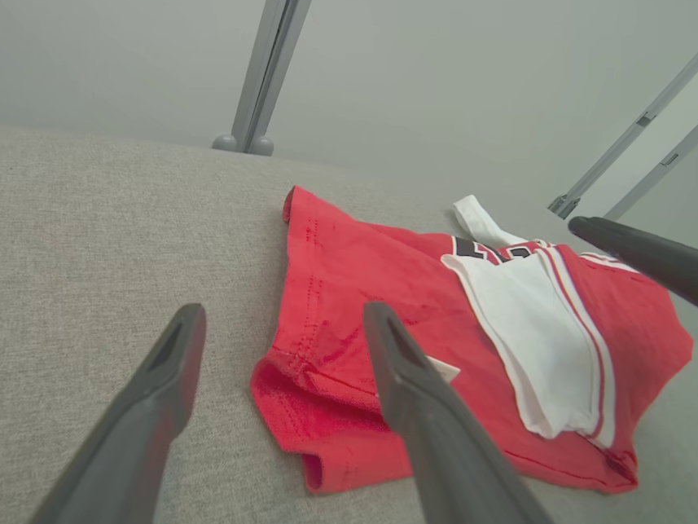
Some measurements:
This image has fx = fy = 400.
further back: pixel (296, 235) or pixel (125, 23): Pixel (125, 23).
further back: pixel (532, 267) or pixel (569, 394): Pixel (532, 267).
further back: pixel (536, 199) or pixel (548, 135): Pixel (536, 199).
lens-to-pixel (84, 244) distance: 20.0 cm.
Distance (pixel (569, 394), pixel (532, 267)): 10.5 cm.
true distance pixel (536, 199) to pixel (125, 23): 108.6 cm.
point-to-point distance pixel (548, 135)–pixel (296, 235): 93.9 cm.
